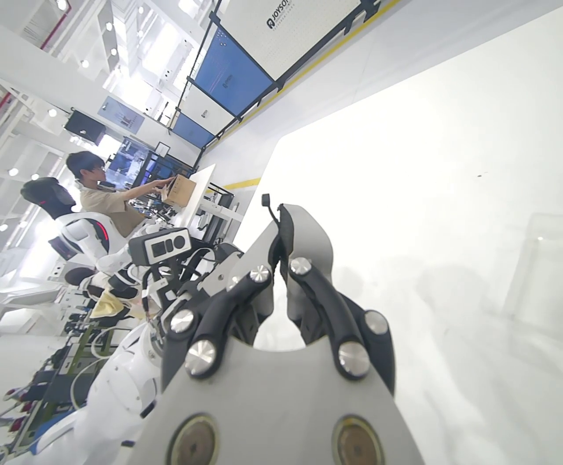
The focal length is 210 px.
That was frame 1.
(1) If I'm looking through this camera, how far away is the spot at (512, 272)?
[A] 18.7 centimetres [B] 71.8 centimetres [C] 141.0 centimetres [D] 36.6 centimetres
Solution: [A] 18.7 centimetres
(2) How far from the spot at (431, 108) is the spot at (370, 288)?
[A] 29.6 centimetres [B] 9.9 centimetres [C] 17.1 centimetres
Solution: [A] 29.6 centimetres
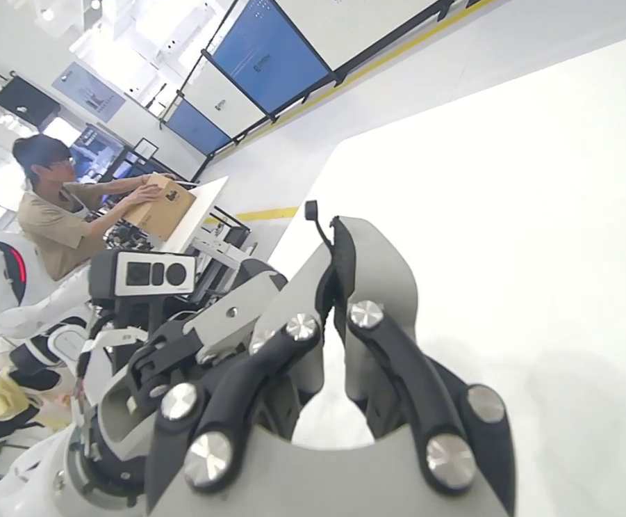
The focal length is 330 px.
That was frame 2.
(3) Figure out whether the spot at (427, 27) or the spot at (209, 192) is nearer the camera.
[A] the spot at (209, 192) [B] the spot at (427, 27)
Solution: [A] the spot at (209, 192)
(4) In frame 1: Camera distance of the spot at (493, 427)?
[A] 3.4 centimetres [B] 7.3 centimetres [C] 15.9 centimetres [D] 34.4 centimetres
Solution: [C] 15.9 centimetres
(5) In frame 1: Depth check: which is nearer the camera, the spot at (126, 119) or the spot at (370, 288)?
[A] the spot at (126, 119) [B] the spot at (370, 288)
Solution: [B] the spot at (370, 288)
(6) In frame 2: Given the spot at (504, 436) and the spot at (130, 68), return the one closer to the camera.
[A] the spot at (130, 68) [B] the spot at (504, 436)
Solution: [B] the spot at (504, 436)
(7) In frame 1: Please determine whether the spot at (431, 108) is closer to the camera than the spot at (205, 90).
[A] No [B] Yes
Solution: [B] Yes
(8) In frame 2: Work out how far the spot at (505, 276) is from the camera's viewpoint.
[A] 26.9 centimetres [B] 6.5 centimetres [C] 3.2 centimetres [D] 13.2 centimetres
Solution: [A] 26.9 centimetres
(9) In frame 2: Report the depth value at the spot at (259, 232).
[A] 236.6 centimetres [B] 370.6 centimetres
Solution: [A] 236.6 centimetres
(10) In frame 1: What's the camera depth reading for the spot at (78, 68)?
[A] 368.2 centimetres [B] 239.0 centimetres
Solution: [A] 368.2 centimetres
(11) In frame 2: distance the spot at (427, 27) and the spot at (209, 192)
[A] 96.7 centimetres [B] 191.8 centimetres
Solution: [B] 191.8 centimetres
